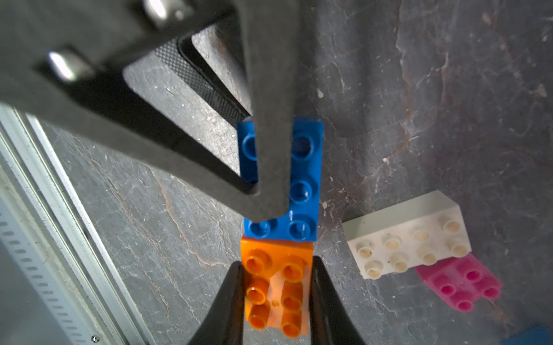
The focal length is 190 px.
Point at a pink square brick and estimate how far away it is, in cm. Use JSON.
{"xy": [459, 279], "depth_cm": 12.3}
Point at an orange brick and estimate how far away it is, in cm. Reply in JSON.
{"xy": [277, 261], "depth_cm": 8.3}
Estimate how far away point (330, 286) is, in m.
0.075
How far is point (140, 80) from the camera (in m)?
0.132
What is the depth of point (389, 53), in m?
0.106
